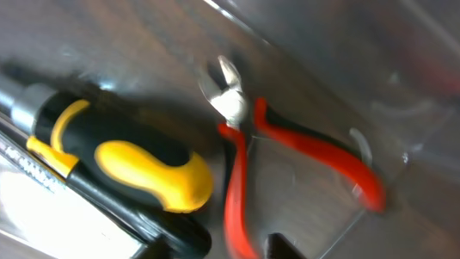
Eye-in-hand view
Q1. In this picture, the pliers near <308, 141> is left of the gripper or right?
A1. right

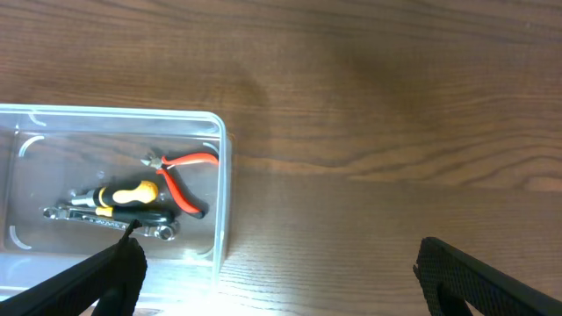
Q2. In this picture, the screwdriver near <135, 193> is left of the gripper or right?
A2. left

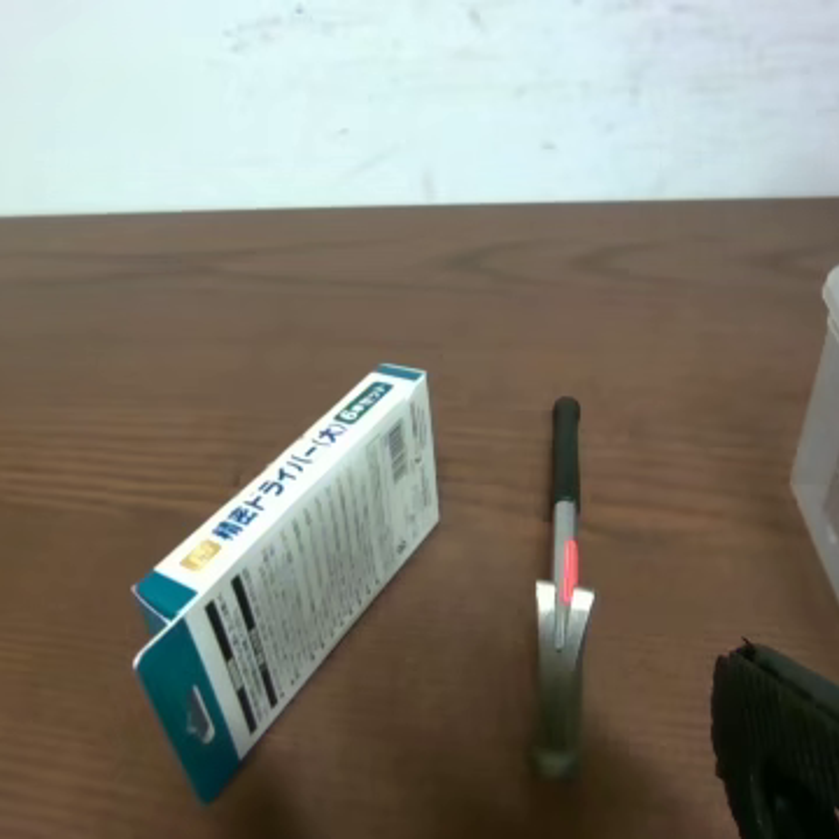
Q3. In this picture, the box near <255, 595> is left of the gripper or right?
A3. left

